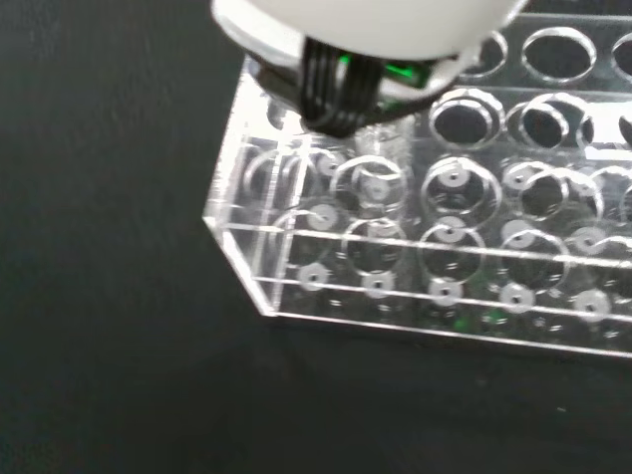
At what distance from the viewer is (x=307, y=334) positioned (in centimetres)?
21.7

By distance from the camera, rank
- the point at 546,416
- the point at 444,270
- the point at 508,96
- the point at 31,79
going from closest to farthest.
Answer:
the point at 546,416
the point at 444,270
the point at 508,96
the point at 31,79

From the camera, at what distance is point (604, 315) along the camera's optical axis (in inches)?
8.05

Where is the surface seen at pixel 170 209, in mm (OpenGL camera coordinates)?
(-58, 11, -246)

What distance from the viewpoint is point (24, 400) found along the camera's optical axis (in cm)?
21.9

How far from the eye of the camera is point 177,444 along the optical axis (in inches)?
8.10

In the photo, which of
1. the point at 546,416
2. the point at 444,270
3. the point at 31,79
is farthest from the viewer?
the point at 31,79

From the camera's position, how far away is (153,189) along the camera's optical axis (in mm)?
252

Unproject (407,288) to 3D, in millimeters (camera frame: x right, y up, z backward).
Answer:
(32, -18, -216)

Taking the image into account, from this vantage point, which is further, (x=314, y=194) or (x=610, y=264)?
(x=314, y=194)

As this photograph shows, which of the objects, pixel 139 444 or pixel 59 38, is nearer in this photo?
pixel 139 444

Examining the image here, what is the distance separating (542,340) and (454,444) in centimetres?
4.6

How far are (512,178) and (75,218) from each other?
0.570 feet

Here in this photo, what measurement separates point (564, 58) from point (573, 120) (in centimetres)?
3.2

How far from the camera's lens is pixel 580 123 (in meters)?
0.239

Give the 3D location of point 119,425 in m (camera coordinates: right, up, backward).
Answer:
(-0.068, -0.065, -0.211)

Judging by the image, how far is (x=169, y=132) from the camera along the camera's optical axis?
0.865ft

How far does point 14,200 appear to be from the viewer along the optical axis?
257 millimetres

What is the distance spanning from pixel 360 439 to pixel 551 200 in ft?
0.363

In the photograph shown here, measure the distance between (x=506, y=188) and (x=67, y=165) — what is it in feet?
0.593

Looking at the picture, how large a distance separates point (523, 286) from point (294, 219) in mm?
86

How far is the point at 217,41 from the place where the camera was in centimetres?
28.4

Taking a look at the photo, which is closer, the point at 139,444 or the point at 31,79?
the point at 139,444
